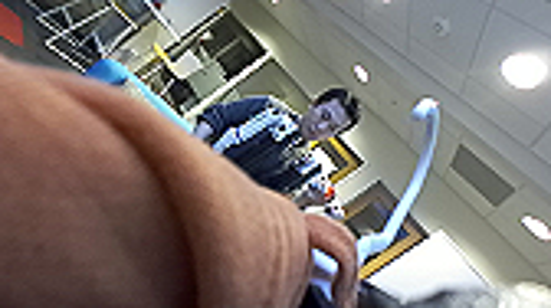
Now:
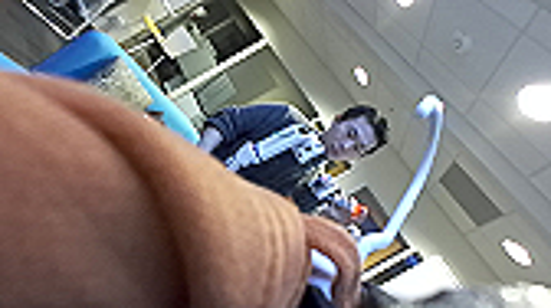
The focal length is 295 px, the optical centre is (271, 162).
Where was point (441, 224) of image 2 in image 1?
[460, 211]
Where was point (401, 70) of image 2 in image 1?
[399, 65]
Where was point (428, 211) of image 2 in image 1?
[445, 199]
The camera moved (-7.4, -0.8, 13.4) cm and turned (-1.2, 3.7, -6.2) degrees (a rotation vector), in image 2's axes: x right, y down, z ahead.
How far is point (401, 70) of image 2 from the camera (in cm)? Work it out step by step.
Same point in image 1: (399, 65)
Lens distortion: small
Without the rotation = (399, 65) rotated by (1.2, -3.7, 6.2) degrees = (387, 74)
Parallax in x = 387 - 401 = -14 px
Pixels from centre = 387 - 271 = 116 px
Depth = (focal length * move right - pixels from centre * move ahead) / parallax = (295 * (-7.4) - 116 * 13.4) / (-14) = (-2183 - 1554.4) / (-14) = -3737.4 / (-14) = 267.0 cm
